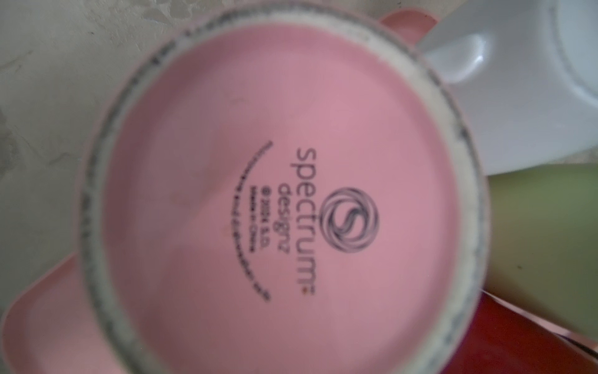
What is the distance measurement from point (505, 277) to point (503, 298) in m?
0.016

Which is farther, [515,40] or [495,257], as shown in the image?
[495,257]

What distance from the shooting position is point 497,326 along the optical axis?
10.6 cm

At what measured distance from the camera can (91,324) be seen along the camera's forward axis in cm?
15.5

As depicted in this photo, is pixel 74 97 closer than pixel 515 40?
No

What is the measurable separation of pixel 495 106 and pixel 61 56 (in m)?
0.273

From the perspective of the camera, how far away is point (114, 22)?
0.163 meters

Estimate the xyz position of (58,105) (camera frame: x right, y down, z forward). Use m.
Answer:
(-0.177, -0.054, 0.162)

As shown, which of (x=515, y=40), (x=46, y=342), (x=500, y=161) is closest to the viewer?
(x=515, y=40)

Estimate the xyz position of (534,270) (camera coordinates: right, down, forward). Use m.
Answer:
(0.115, 0.039, 0.097)

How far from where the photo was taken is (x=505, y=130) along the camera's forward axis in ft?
0.249

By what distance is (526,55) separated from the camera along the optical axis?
0.061m

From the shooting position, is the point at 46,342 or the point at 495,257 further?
the point at 46,342

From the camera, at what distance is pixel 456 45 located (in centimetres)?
7.5

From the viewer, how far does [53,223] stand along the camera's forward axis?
160 millimetres

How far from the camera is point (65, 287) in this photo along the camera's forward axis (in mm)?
156

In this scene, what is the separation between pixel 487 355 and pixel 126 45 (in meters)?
0.286

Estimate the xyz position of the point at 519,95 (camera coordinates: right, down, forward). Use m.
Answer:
(0.074, -0.025, 0.066)

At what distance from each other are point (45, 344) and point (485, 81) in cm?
29.7

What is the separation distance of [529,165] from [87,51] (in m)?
0.283

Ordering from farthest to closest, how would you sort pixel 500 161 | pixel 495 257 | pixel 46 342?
1. pixel 46 342
2. pixel 495 257
3. pixel 500 161

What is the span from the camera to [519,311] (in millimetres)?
112
